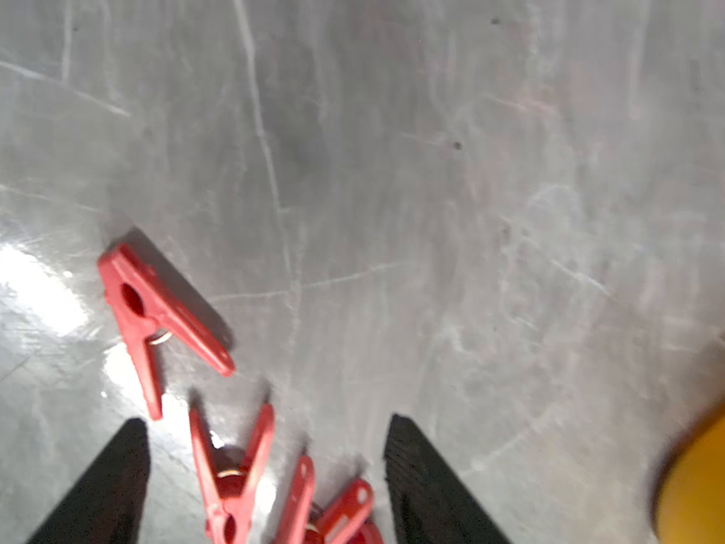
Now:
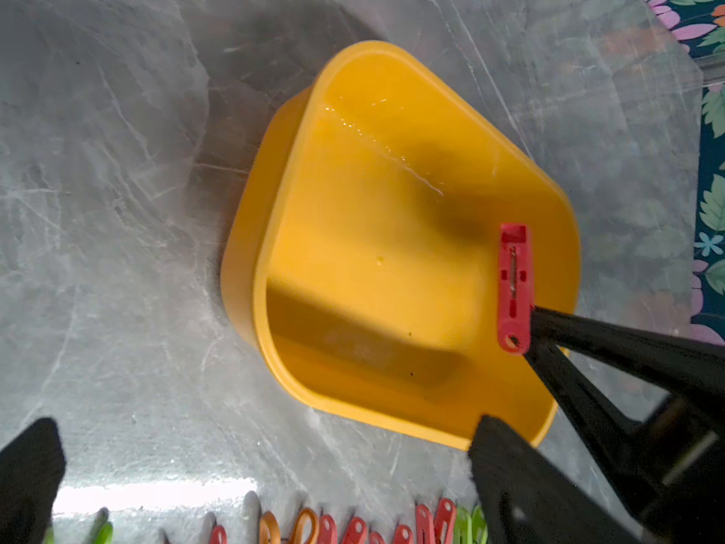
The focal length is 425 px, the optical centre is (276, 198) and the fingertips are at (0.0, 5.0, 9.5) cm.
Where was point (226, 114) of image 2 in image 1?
out of view
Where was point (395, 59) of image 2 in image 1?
out of view
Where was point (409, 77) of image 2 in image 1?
out of view
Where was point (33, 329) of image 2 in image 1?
[516, 402]
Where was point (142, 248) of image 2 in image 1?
[628, 388]
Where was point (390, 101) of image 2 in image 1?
out of view
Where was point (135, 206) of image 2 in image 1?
[649, 346]
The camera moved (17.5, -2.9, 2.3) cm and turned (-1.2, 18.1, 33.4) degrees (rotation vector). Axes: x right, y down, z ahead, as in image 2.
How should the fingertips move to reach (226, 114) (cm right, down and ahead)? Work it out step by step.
In image 1: out of view, so can't triangulate
Estimated depth ≈ 23.4 cm
Right of the camera ≈ -2.7 cm
Down from the camera ≈ -4.4 cm
From the fingertips = (right, down, depth) - fingertips = (-2.7, -4.4, 23.4) - (0.0, 5.0, 9.5) = (-2.7, -9.4, 13.9) cm
Between the fingers? no
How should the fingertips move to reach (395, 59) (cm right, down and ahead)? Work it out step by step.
In image 1: out of view, so can't triangulate
Estimated depth ≈ 20.7 cm
Right of the camera ≈ 5.8 cm
Down from the camera ≈ -6.4 cm
From the fingertips = (right, down, depth) - fingertips = (5.8, -6.4, 20.7) - (0.0, 5.0, 9.5) = (5.8, -11.4, 11.2) cm
Between the fingers? no
